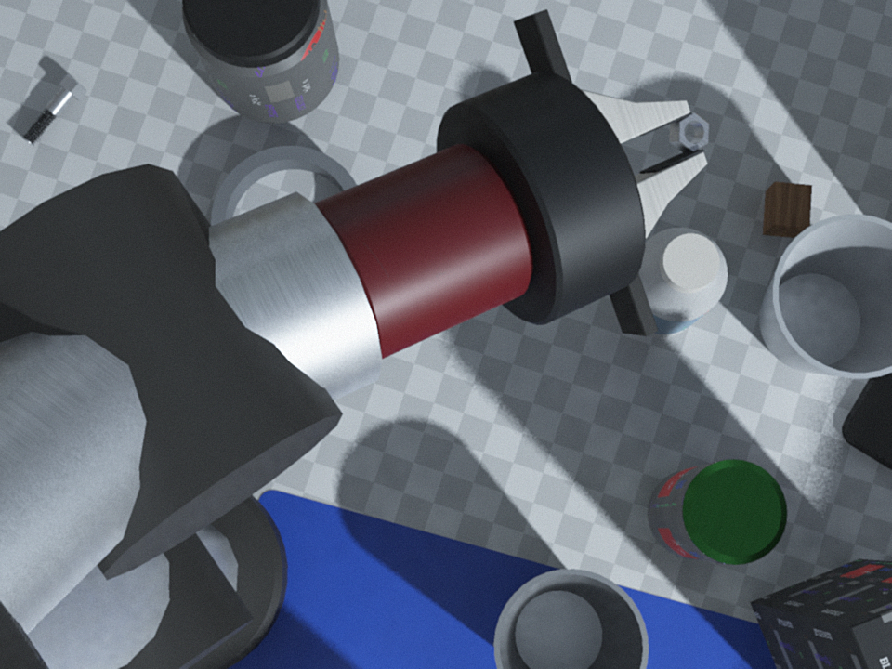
### How big is the depth gap between the bottle seen at 681,278 and the nut seen at 699,133?
about 217 mm

### How much distance separates the camera from point 216,303?
about 428 mm

### How long would a straight line from the block seen at 787,209 to point 251,52 be?
about 328 mm

### Length of the straight line joining point 248,81 and the nut seen at 699,133?
about 336 mm

### Please report the distance between the lens and the block seen at 787,209.
about 836 mm

